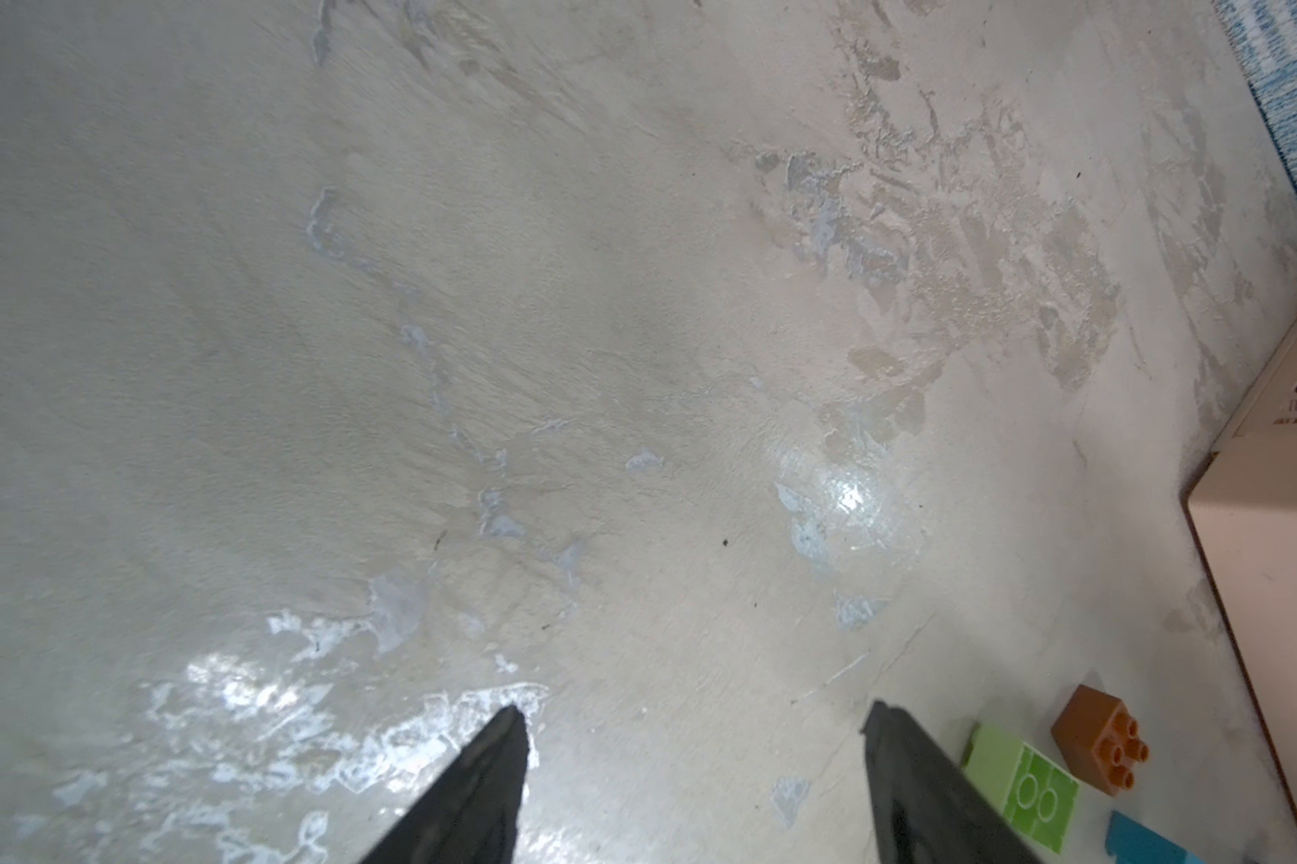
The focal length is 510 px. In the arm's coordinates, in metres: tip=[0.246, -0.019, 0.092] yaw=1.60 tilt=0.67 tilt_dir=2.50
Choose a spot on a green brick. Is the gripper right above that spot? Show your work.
Green brick: pixel (1018, 779)
Spot straight below the gripper: (605, 625)
Error right in the image ≈ 0.168 m
Error up in the image ≈ -0.075 m
Image right, in the arm's axes = (cos(yaw), sin(yaw)) = (cos(1.60), sin(1.60)) = (-0.029, 1.000)
Image up, in the arm's axes = (-sin(yaw), cos(yaw)) = (-1.000, -0.029)
Move = error right × image right + error up × image up = 0.168 × (-0.029, 1.000) + (-0.075) × (-1.000, -0.029) = (0.070, 0.170) m
New position = tip + move = (0.246, -0.019) + (0.070, 0.170) = (0.316, 0.151) m
Distance to move = √(0.070² + 0.170²) = 0.184 m
Lined up (within 0.02 m)? 0.184 ≥ 0.02, so no
